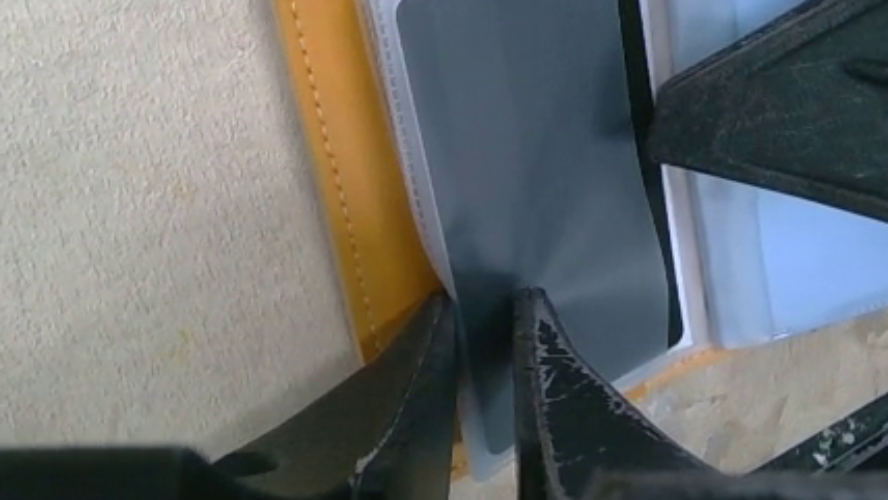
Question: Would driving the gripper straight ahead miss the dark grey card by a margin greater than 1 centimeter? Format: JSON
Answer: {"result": true}

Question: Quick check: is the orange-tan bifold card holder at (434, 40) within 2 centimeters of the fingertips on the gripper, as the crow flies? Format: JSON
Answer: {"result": false}

